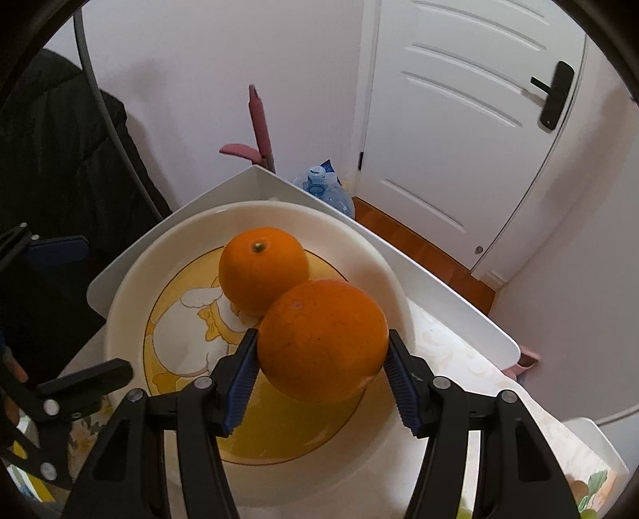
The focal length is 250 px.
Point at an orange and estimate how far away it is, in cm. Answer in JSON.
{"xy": [322, 339], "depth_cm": 8.9}
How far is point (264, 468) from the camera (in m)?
0.102
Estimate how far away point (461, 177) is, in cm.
82.3
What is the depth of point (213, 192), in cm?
18.6
